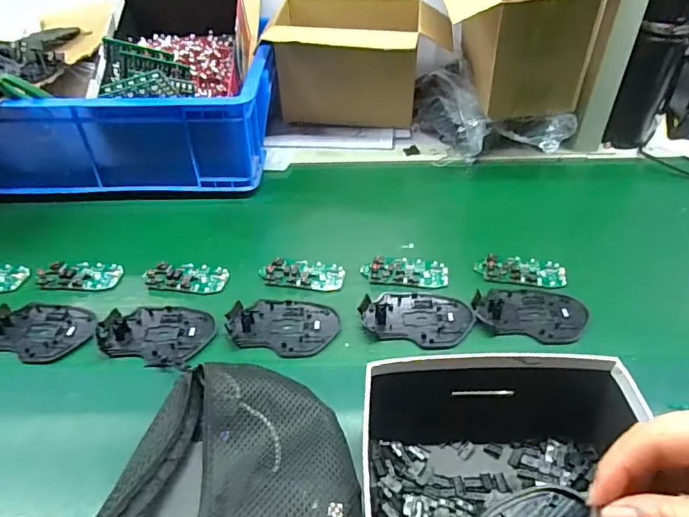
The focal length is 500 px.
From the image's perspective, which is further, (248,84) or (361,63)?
(361,63)

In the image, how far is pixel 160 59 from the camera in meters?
0.641

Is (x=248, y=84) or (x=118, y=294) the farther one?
(x=248, y=84)

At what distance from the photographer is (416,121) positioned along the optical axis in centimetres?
88.1

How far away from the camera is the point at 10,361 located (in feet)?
1.616

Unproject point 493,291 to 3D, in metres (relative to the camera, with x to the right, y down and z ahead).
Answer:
(0.165, 0.037, 0.554)

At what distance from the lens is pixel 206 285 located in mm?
569

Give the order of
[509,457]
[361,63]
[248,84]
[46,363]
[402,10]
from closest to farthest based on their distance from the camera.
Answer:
[509,457]
[46,363]
[248,84]
[361,63]
[402,10]

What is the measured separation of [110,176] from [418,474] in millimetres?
570

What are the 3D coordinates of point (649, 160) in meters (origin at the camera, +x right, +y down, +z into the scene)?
(0.462, -0.149, 0.759)

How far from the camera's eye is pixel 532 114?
73.3cm

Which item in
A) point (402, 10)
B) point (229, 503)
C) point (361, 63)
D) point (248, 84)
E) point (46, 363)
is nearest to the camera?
point (229, 503)

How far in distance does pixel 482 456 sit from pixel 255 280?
11.99 inches

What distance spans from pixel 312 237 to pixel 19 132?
0.405m

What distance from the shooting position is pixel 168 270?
0.584m

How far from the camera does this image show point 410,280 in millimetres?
569

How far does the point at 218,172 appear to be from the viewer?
691 mm

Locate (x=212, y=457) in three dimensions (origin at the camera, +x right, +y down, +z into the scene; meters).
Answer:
(-0.098, 0.147, 0.370)

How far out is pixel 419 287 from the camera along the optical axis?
56.2 cm

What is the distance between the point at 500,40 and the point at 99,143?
1.790ft

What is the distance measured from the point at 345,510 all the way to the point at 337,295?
0.813 ft

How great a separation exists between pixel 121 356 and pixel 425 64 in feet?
2.257

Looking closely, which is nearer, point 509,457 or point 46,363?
point 509,457
